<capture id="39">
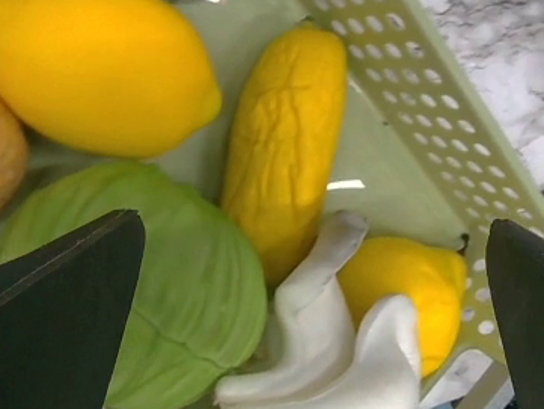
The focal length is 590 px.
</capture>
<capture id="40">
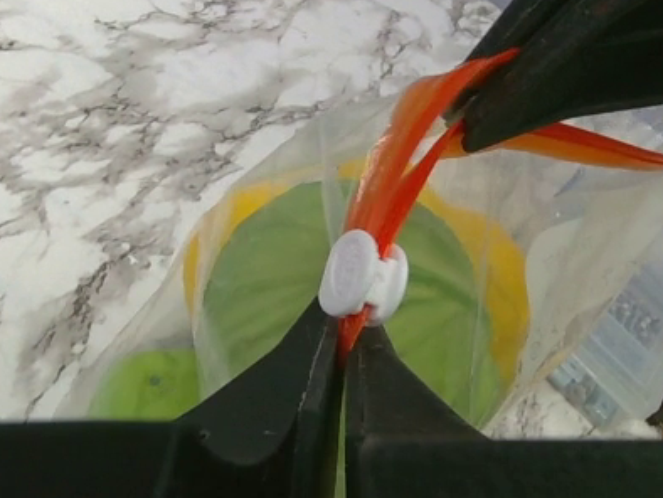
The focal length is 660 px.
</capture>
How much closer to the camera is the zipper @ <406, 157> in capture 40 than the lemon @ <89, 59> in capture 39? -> 7.2 centimeters.
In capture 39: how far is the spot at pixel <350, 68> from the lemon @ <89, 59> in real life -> Around 14.2 centimeters.
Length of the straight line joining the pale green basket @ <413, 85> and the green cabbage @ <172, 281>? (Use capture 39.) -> Around 14.0 centimeters.
